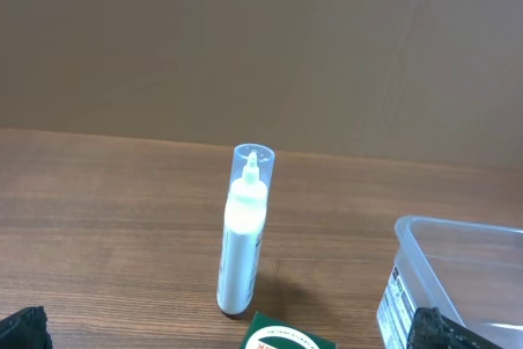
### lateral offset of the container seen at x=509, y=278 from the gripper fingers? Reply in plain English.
Lining my fingers up with the container seen at x=509, y=278 takes a sideways move of 23.4 centimeters right.

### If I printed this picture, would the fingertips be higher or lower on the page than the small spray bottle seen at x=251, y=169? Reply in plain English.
In the picture, the fingertips appear lower than the small spray bottle seen at x=251, y=169.

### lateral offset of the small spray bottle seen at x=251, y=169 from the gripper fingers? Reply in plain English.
Lining my fingers up with the small spray bottle takes a sideways move of 1.5 centimeters right.

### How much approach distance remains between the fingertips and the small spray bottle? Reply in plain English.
The small spray bottle lies ahead of the gripper tips, along the gripper axis, by 18.0 centimeters.

